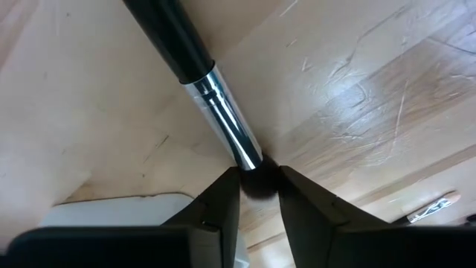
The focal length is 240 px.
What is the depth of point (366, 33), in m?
0.078
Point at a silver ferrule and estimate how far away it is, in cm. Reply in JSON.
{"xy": [209, 91], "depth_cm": 7.6}
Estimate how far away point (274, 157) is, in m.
0.117
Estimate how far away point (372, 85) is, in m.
0.094
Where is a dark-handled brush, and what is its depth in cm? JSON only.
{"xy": [161, 16], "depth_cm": 6.0}
